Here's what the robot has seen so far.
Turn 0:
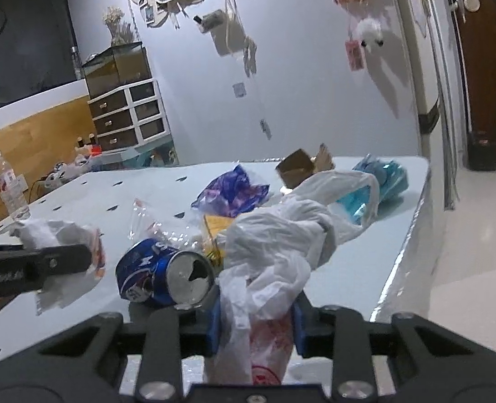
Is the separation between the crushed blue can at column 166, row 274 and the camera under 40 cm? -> yes
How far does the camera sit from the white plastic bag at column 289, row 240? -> The camera sees the white plastic bag at column 289, row 240 at a depth of 13.7 cm.
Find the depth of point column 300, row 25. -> Seen from the camera, point column 300, row 25 lies at a depth of 103.3 cm.
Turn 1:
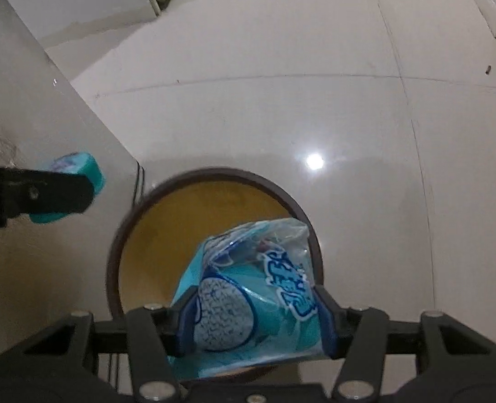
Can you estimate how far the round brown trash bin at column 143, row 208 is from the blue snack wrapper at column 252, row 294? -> From the blue snack wrapper at column 252, row 294 to the round brown trash bin at column 143, row 208 it is 30.9 cm.
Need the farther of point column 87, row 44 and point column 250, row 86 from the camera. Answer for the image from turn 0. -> Seen from the camera, of point column 87, row 44 and point column 250, row 86 the further one is point column 87, row 44.
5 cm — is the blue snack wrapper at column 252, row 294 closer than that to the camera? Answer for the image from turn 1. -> no
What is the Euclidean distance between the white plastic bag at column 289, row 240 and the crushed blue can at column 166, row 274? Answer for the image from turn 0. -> Taking depth into account, the white plastic bag at column 289, row 240 and the crushed blue can at column 166, row 274 are 17.7 cm apart.
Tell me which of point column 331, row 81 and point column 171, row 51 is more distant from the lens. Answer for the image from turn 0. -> Between point column 331, row 81 and point column 171, row 51, the greater distance from the camera belongs to point column 171, row 51.
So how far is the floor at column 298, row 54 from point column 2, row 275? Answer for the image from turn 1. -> The distance separating the floor at column 298, row 54 and point column 2, row 275 is roughly 76.4 cm.
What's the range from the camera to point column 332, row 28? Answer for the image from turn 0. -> The estimated depth of point column 332, row 28 from the camera is 97.4 cm.
